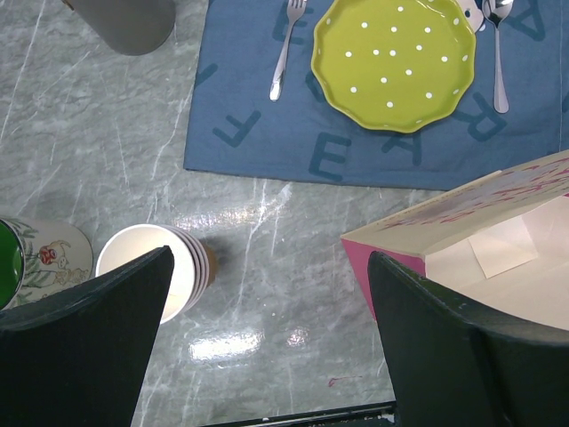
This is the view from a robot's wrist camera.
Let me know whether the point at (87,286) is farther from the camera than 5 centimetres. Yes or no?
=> yes
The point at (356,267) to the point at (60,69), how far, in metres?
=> 0.464 metres
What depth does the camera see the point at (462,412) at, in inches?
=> 2.9 inches
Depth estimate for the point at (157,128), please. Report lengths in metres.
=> 0.447 metres
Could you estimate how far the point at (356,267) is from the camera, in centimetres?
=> 37.5 centimetres
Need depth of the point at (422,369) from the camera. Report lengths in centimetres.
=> 9.2 centimetres
